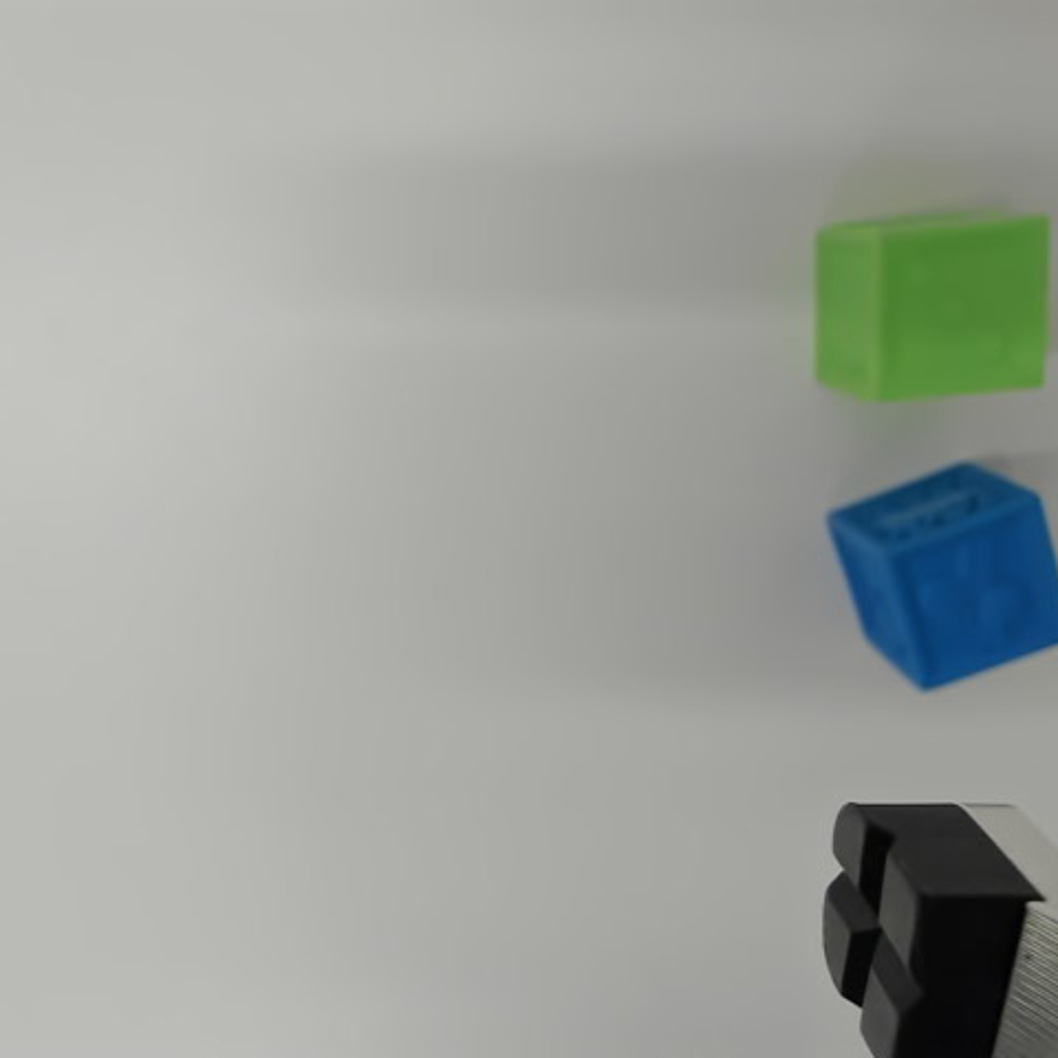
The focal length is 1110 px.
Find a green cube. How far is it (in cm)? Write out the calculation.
Position in the image: (931, 303)
Edge pixels: (932, 217), (932, 395)
Size in pixels = 395 − 217 = 178 px
Actual size ≈ 5.7 cm
Depth = focal length × actual size ÷ size in pixels = 1110 × 5.7 ÷ 178 = 35.5 cm
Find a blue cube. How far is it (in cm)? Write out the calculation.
Position in the image: (946, 552)
Edge pixels: (855, 606), (1050, 541)
Size in pixels = √((1050 − 855)² + (606 − 541)²) = 206 px
Actual size ≈ 7.0 cm
Depth = focal length × actual size ÷ size in pixels = 1110 × 7.0 ÷ 206 = 37.7 cm
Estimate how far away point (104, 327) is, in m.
0.41
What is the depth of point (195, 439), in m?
0.42
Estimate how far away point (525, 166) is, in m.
0.40
